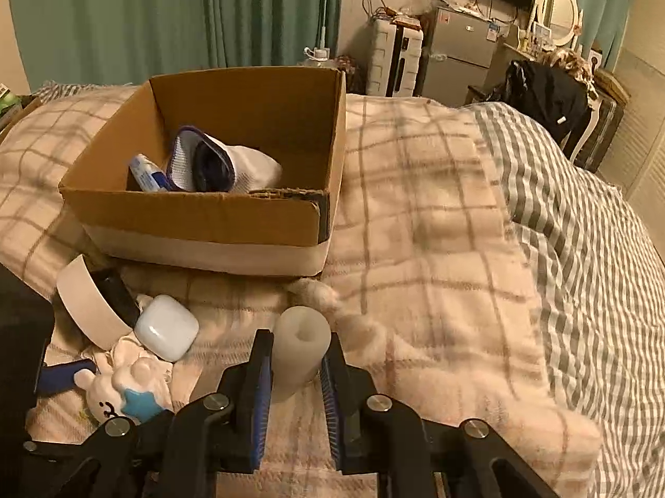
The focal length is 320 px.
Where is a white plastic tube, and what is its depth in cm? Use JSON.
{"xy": [300, 351], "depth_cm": 10.0}
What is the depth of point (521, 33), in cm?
130.2
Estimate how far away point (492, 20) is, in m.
1.384
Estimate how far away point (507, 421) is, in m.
0.111
